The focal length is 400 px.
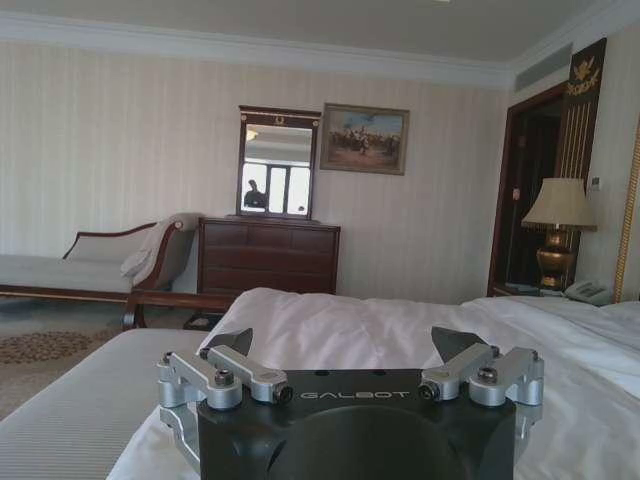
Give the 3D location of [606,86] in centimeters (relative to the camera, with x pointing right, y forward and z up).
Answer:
(184.2, 253.4, 102.9)

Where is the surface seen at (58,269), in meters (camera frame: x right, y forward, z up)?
(-2.029, 3.018, -0.186)

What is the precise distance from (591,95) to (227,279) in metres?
2.958

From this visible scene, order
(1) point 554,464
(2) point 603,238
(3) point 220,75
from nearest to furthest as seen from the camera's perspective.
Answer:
(1) point 554,464
(2) point 603,238
(3) point 220,75

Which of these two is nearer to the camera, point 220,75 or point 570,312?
point 570,312

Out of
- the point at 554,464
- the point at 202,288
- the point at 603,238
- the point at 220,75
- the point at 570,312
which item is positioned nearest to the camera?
the point at 554,464

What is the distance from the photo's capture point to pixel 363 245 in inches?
149.73

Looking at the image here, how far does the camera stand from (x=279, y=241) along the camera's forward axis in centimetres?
325.3

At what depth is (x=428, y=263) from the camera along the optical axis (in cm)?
385.9

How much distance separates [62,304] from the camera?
3.360 meters

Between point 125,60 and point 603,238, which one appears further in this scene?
point 125,60

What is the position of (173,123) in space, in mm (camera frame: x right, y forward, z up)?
(-1346, 3568, 1107)

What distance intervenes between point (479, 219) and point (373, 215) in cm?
104.8

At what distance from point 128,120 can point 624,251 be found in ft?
12.810

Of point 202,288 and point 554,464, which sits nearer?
point 554,464

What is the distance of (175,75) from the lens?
3.527m

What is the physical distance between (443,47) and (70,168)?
11.466 feet

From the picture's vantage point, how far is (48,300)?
3.458 metres

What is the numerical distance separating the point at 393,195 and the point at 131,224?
246.2 centimetres

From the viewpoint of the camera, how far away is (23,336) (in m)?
2.623

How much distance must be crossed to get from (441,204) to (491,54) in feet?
4.578

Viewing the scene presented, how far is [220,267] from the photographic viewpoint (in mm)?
3237

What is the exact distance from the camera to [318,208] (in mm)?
3739
